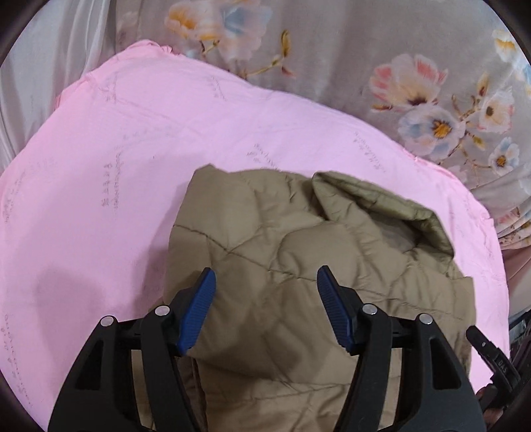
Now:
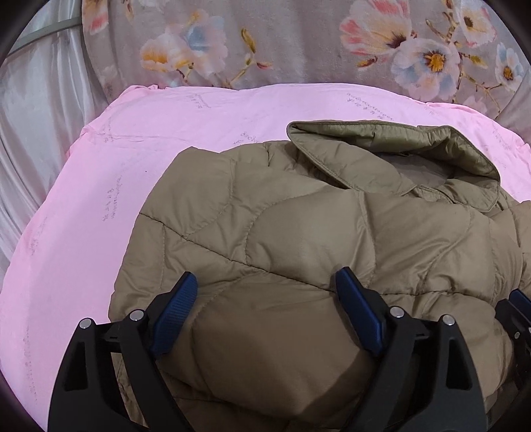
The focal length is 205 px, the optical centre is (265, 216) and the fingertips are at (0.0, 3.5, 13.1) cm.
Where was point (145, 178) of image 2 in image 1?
[153, 166]
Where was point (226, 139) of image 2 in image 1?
[239, 145]
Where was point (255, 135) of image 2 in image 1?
[268, 151]
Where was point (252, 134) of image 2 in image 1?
[265, 148]
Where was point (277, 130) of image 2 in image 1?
[289, 152]
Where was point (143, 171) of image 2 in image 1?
[150, 156]
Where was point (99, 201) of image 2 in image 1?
[94, 175]
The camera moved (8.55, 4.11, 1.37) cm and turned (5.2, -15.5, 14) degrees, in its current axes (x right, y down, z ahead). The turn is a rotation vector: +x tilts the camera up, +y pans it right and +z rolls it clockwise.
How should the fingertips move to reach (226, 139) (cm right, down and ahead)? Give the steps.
Same point in image 1: (239, 145)
Lens distortion: small
Corrected for the turn = (239, 145) rotated by (-5.2, 15.5, -14) degrees = (281, 167)
Shift in x = 281 - 226 = 55 px
Pixels from centre = 281 - 265 = 16 px
Depth = (focal length * move right - pixels from centre * move ahead) / shift = (205 * 8.55 - 16 * 1.37) / 55 = (1752.75 - 21.92) / 55 = 1730.83 / 55 = 31.5 cm
Right of the camera ~ -6.4 cm
Down from the camera ~ -12.6 cm
Offset = (right, down, depth) - fingertips = (-6.4, -12.6, 31.5) - (0.0, 3.5, 13.1) = (-6.4, -16.1, 18.4) cm
Would the fingertips close on that exact spot? no
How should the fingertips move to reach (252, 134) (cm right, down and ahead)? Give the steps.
Same point in image 1: (265, 148)
Lens distortion: small
Corrected for the turn = (265, 148) rotated by (-5.2, 15.5, -14) degrees = (306, 162)
Shift in x = 306 - 252 = 54 px
Pixels from centre = 306 - 265 = 41 px
Depth = (focal length * move right - pixels from centre * move ahead) / shift = (205 * 8.55 - 41 * 1.37) / 54 = (1752.75 - 56.17) / 54 = 1696.58 / 54 = 31.4 cm
Right of the camera ~ -2.2 cm
Down from the camera ~ -13.3 cm
Offset = (right, down, depth) - fingertips = (-2.2, -13.3, 31.4) - (0.0, 3.5, 13.1) = (-2.2, -16.8, 18.3) cm
Would the fingertips close on that exact spot? no
